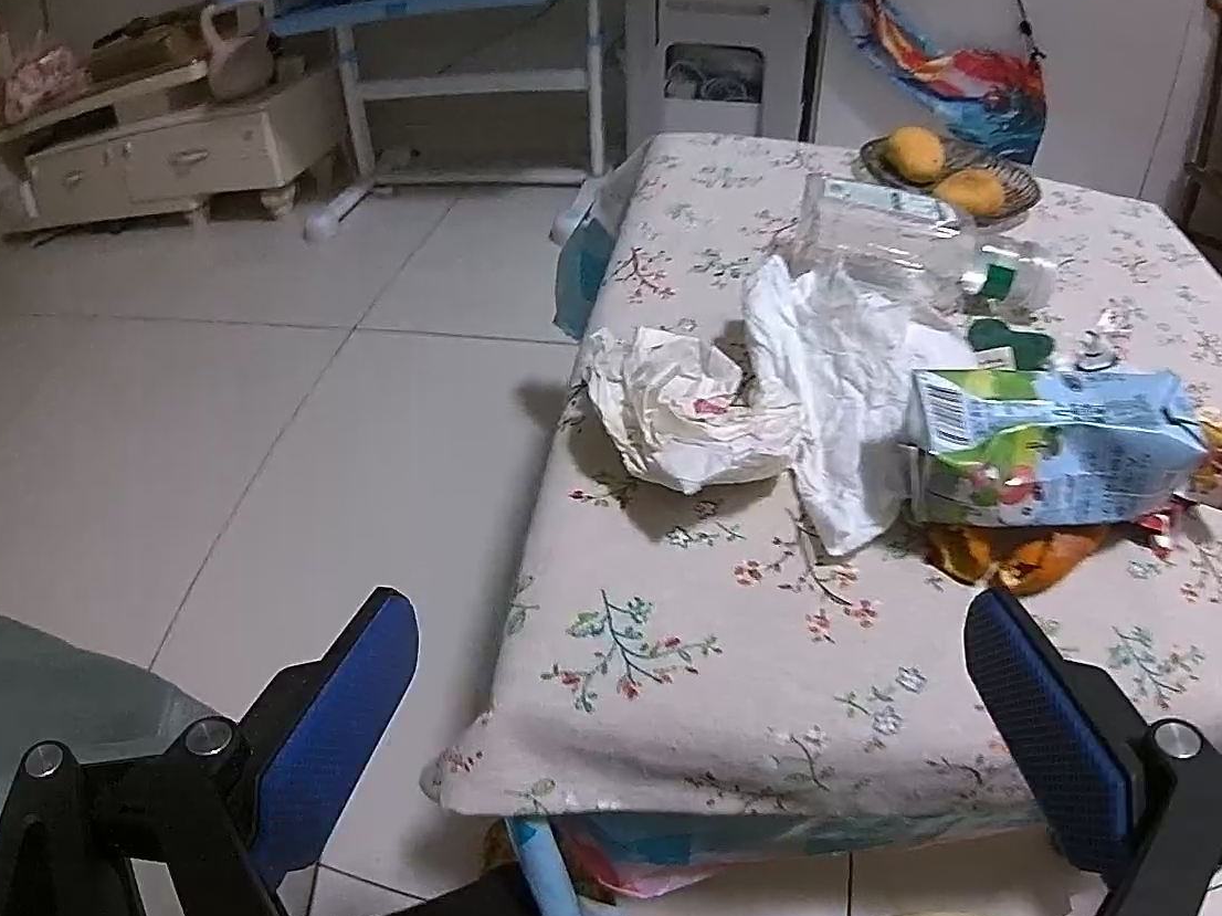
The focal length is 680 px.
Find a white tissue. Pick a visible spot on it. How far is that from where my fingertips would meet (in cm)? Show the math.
Where the fingertips would meet: pixel (684, 580), depth: about 13.1 cm
White tissue: pixel (676, 420), depth: about 25.2 cm
Forward = object depth - fingertip depth = 25.2 - 13.1 = 12.1 cm
Right of the fingertips: about -0.3 cm
Down from the fingertips: about -2.8 cm
Straight-line distance = sqrt(forward^2 + right^2 + down^2) = sqrt(12.1^2 + (-0.3)^2 + (-2.8)^2) = 12.4 cm
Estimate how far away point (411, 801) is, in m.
0.529
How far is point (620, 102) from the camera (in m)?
1.347
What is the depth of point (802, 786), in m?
0.198
